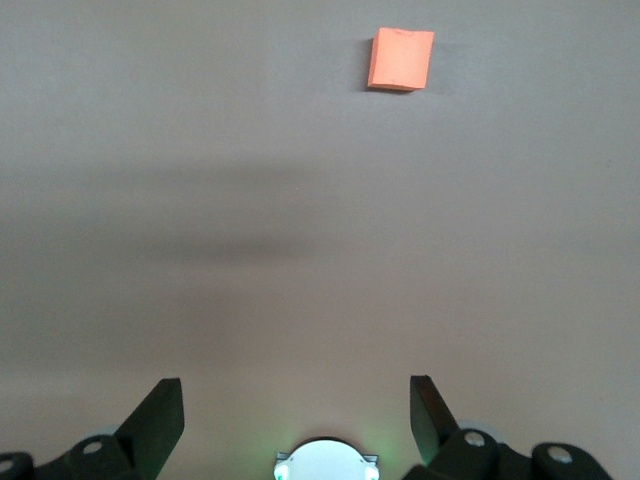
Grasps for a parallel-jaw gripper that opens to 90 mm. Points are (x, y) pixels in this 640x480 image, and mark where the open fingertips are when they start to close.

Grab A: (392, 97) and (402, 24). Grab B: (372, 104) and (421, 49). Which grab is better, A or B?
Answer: A

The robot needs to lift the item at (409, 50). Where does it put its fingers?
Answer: [[364, 58], [432, 65]]

